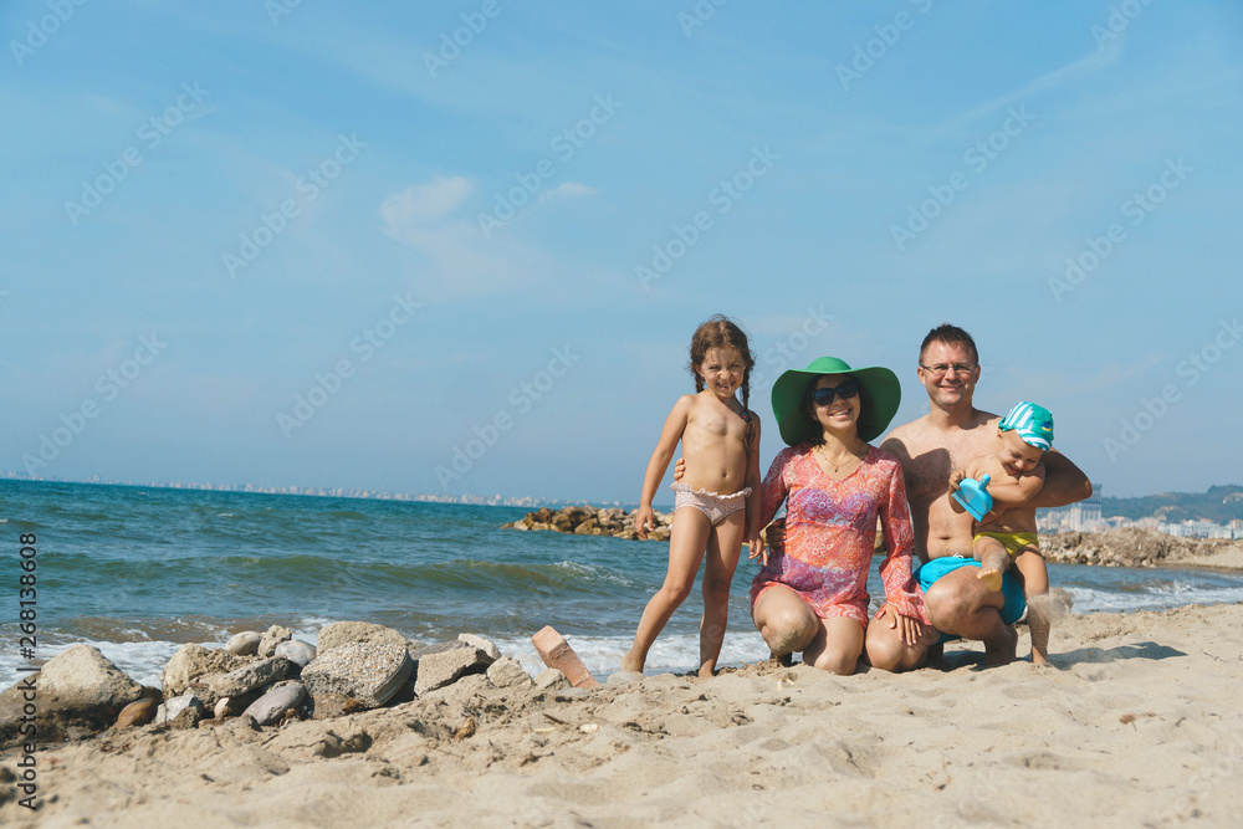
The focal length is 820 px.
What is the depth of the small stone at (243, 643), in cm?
506.6
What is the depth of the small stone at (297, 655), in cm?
473.0
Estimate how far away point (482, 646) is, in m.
4.930
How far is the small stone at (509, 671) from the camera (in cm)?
417.2
